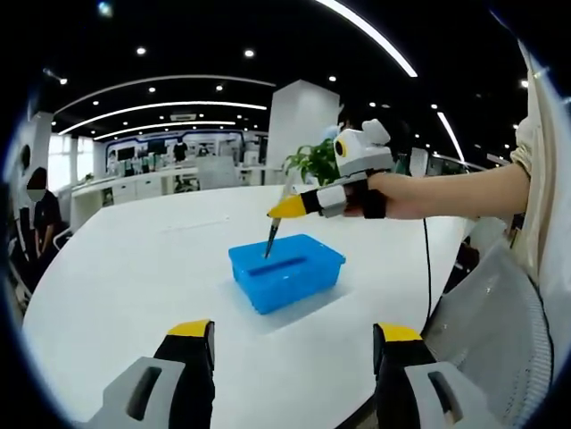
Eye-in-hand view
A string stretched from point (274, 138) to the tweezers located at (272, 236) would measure 348 cm.
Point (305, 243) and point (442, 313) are 32 cm apart.
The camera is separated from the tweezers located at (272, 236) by 26 cm.
